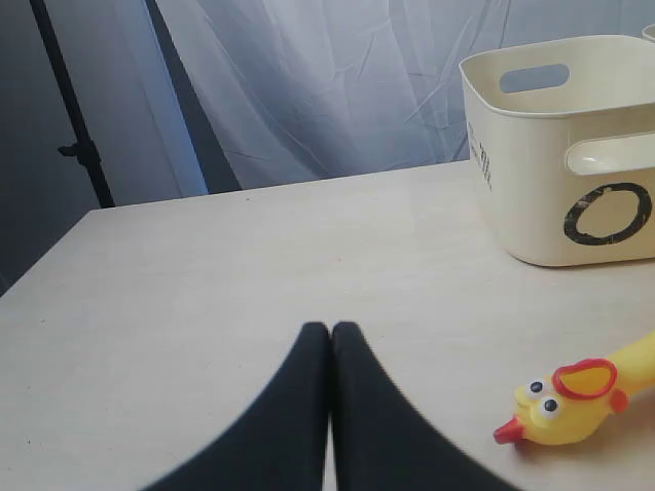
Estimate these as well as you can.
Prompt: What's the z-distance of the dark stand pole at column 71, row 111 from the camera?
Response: Maybe 78.7 centimeters.

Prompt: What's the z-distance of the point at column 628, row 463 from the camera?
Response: Maybe 28.9 centimeters.

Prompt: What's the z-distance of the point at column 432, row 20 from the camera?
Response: Maybe 73.1 centimeters.

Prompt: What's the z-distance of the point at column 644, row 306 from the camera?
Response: Maybe 38.9 centimeters.

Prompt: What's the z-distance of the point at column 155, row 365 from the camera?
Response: Maybe 42.9 centimeters.

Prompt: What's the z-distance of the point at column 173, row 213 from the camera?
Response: Maybe 69.5 centimeters.

